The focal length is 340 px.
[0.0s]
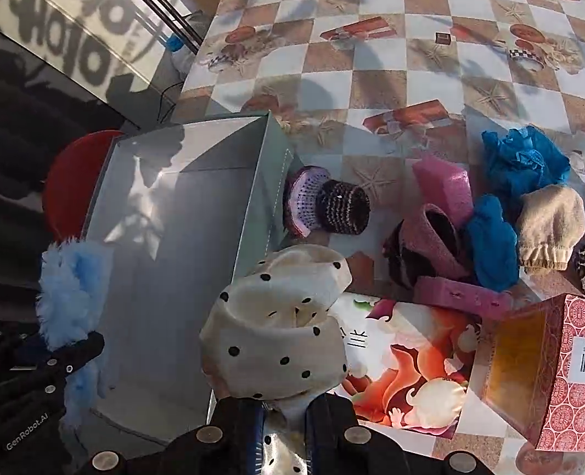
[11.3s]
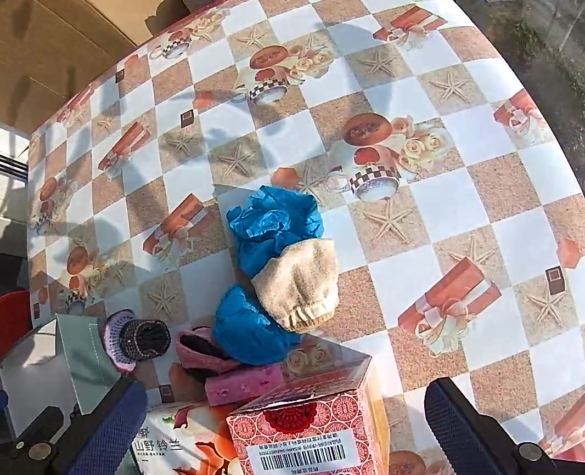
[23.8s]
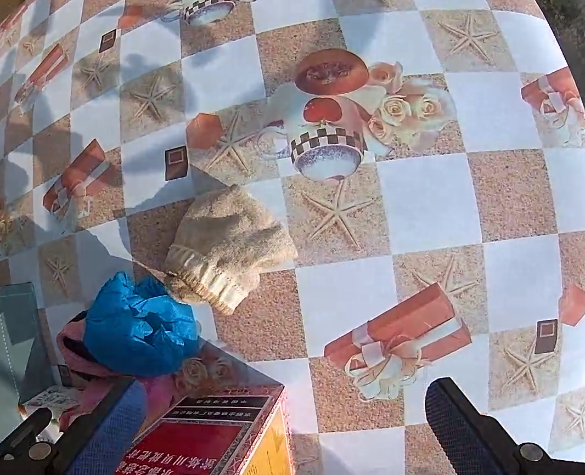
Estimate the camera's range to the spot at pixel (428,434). 21.0 cm.
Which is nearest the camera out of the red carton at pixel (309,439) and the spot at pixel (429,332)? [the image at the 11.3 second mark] The red carton at pixel (309,439).
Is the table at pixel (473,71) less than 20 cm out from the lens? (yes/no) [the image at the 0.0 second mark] No.
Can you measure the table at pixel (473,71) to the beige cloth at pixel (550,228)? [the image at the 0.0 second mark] 22.2 cm.
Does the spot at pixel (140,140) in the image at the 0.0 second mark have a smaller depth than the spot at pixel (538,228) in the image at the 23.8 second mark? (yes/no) No.
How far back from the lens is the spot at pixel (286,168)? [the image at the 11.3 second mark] 36.5 cm.
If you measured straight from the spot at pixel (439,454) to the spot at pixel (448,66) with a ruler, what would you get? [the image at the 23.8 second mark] 29.9 cm.
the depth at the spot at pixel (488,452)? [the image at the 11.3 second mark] 6.2 cm.
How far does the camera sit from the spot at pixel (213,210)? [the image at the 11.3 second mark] 37.8 cm.
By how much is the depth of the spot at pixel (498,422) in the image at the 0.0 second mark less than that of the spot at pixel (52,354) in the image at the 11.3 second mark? 17.4 cm.
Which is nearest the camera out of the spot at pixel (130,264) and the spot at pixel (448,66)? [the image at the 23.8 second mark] The spot at pixel (448,66).
